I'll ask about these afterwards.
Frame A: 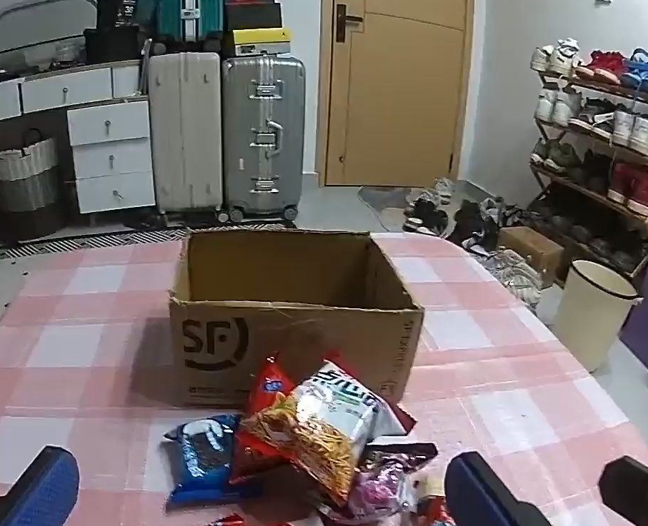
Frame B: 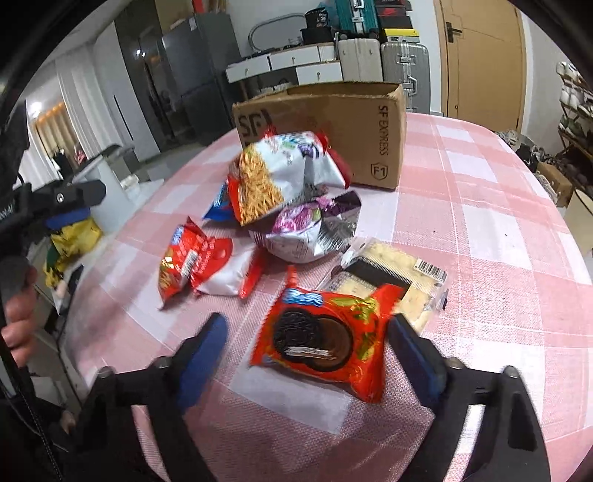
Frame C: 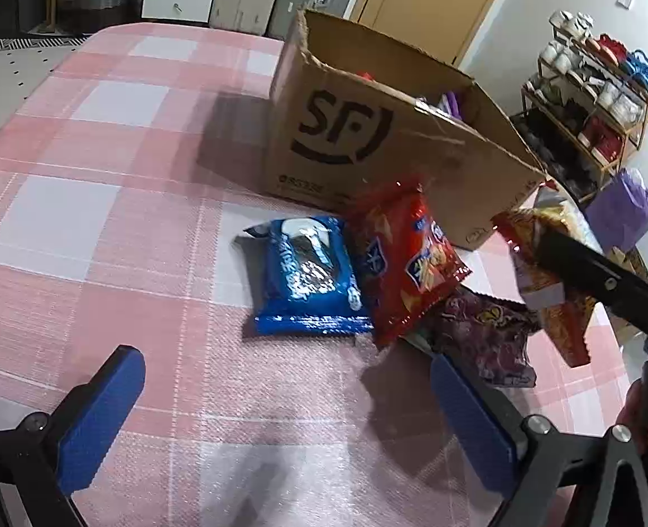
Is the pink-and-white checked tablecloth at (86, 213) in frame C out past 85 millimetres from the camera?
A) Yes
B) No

A)

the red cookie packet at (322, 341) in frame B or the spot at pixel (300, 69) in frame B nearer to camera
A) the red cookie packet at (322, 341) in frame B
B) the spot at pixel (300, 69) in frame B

A)

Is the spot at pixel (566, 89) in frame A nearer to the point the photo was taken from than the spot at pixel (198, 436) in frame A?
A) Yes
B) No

B)

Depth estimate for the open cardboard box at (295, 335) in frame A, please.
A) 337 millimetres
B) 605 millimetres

A)

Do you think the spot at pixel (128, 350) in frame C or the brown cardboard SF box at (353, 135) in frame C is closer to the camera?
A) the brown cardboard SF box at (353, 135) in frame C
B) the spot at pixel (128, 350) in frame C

B)

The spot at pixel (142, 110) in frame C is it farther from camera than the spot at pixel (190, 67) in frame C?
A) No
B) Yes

A)

